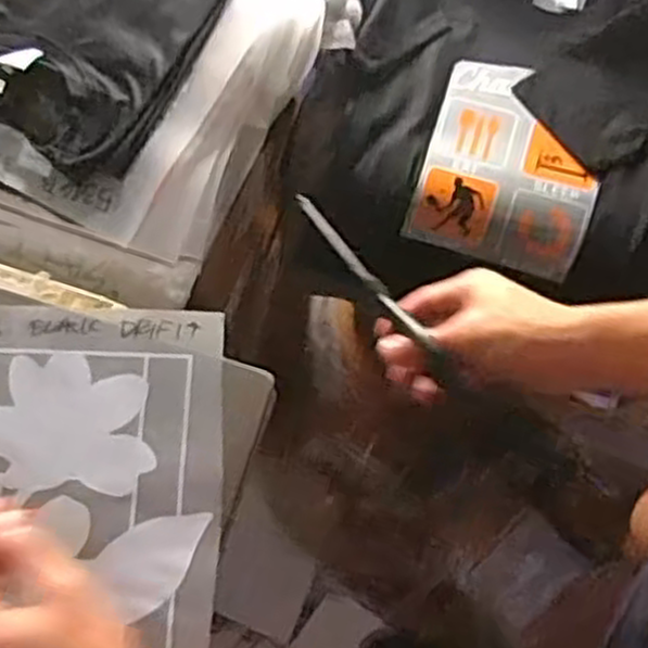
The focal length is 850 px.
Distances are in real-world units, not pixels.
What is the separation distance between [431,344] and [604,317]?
0.113 meters

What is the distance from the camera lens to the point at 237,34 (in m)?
0.814

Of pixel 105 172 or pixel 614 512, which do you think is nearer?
pixel 105 172

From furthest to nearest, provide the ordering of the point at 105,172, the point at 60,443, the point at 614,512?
1. the point at 614,512
2. the point at 105,172
3. the point at 60,443

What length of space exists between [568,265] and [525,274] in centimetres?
4.8

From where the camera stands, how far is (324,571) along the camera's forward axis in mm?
1364

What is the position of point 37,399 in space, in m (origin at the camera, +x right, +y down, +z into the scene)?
(-0.191, 0.051, 0.556)

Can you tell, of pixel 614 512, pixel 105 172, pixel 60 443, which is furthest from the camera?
pixel 614 512

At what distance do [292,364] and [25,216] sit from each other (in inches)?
26.67

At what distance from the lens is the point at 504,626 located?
134.1 cm

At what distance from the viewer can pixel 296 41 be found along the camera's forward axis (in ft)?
2.803

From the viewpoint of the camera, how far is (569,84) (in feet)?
3.296

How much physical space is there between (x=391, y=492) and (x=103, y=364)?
903 mm

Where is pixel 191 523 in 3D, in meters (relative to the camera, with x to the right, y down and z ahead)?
(-0.085, 0.127, 0.536)

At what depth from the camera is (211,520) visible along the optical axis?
538mm

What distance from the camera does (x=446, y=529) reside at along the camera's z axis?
4.530 ft

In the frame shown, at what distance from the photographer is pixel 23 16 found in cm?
76.7

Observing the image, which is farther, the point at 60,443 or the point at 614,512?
the point at 614,512

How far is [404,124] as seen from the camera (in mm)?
986

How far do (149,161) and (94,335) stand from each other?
0.258m

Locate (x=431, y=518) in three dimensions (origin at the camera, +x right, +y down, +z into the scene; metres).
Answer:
(0.171, 0.315, 1.385)

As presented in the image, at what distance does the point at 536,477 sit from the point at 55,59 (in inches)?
38.26
